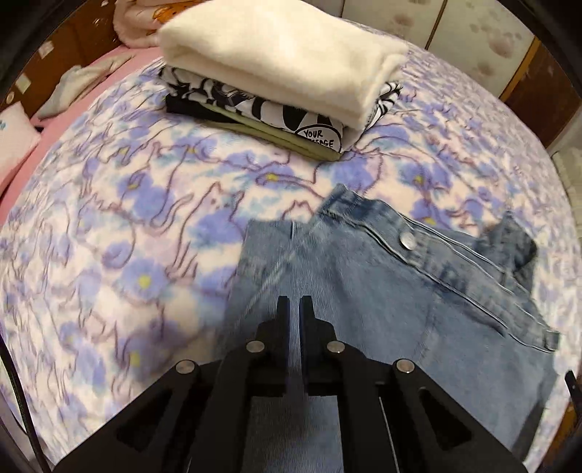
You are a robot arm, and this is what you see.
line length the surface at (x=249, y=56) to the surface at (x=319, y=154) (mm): 126
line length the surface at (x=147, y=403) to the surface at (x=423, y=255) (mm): 204
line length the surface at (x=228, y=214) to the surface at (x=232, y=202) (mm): 12
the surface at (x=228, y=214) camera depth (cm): 18.5
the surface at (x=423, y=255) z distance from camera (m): 0.169
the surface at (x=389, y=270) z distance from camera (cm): 16.3
